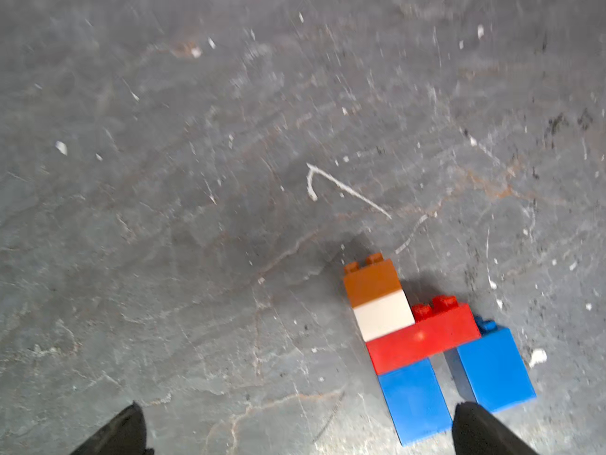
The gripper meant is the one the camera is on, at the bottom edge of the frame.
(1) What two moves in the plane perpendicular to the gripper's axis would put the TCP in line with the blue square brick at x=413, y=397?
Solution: Move 6.2 centimetres to the right and 6.1 centimetres down.
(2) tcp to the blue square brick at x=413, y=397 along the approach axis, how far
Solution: 6.1 centimetres more.
